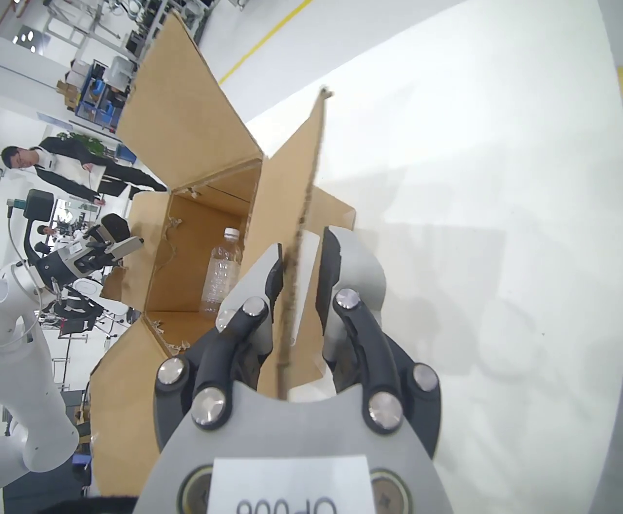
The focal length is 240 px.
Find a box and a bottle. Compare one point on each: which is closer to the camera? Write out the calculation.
Box: pixel (178, 122), depth ≈ 26.4 cm
Bottle: pixel (226, 257), depth ≈ 46.4 cm
Depths: 26.4 < 46.4
Closer to the camera: box
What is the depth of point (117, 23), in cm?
384.4
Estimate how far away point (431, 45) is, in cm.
27.8
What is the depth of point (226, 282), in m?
0.448
